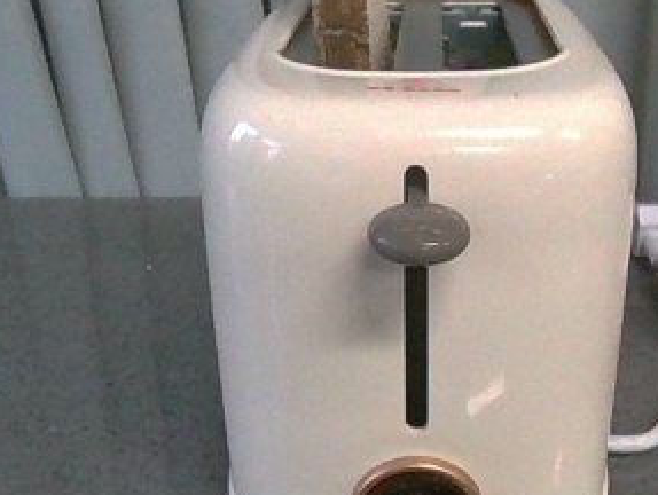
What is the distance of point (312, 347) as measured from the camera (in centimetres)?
25.5

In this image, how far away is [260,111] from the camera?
0.808ft

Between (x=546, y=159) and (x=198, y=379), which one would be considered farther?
(x=198, y=379)

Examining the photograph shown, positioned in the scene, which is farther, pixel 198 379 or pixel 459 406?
pixel 198 379

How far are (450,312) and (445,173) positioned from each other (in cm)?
3.9

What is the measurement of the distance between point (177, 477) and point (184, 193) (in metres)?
0.32

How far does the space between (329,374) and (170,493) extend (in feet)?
0.42

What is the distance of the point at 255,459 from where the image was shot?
282 mm

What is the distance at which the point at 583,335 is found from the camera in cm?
25.4

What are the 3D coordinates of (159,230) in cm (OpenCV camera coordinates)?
(-10.6, -1.0, 59.6)

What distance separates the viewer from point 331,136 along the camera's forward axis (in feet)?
0.78

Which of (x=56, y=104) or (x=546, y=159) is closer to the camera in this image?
(x=546, y=159)

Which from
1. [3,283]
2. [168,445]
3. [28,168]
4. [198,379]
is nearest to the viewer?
[168,445]

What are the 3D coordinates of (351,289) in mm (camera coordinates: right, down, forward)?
(6, 11, 244)

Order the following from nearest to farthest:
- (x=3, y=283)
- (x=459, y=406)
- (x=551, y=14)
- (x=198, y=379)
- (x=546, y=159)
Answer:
1. (x=546, y=159)
2. (x=459, y=406)
3. (x=551, y=14)
4. (x=198, y=379)
5. (x=3, y=283)

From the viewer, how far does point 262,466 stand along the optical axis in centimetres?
28.1

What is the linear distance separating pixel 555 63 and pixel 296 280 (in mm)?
99

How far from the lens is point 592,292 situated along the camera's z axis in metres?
0.25

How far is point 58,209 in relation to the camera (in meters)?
0.64

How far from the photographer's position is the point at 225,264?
0.26m

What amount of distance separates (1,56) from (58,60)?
0.03 metres

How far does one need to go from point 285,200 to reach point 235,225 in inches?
0.74

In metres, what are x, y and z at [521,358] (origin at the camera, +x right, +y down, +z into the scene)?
(0.054, 0.031, 0.252)
